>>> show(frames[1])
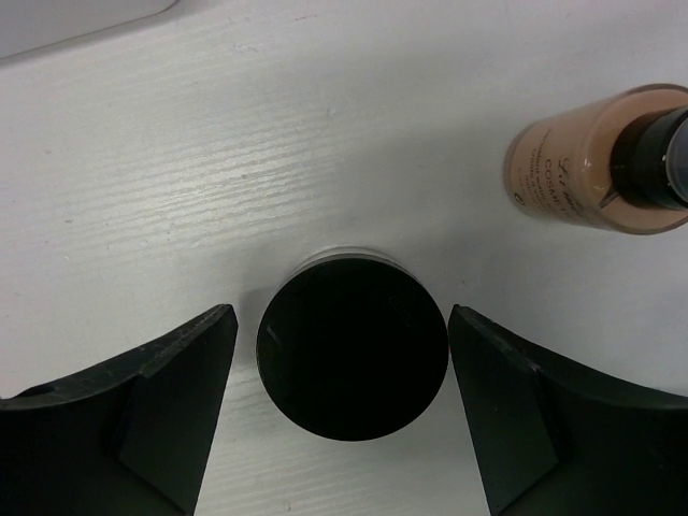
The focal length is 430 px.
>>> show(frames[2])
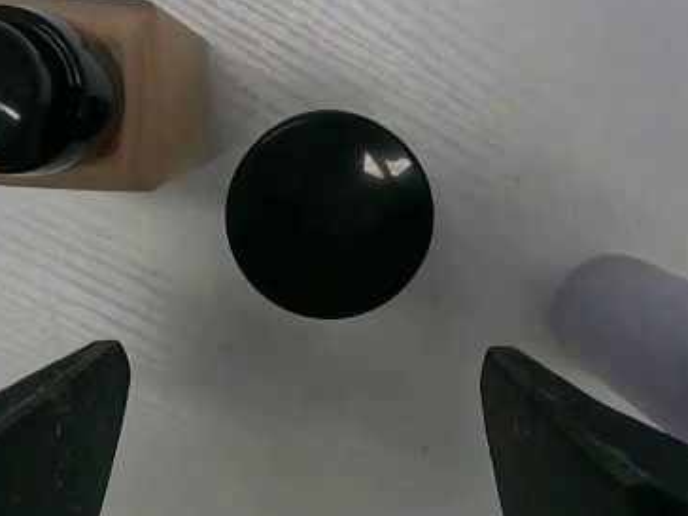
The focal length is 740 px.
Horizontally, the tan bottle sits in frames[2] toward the left.
